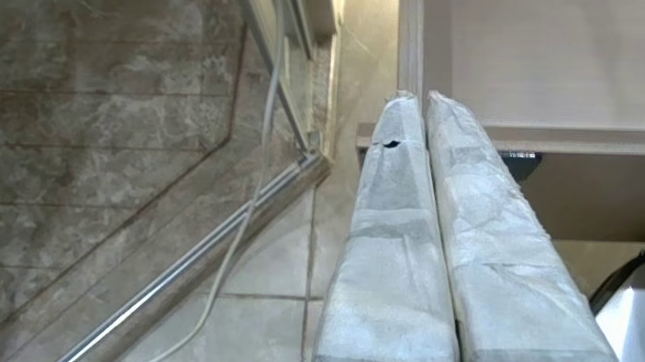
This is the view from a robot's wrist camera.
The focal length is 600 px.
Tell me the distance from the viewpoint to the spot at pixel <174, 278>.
It's 68.0cm away.

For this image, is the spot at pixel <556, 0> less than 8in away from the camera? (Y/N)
N

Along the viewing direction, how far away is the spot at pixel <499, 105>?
About 49.0cm from the camera.

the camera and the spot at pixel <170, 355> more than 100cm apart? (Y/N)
N

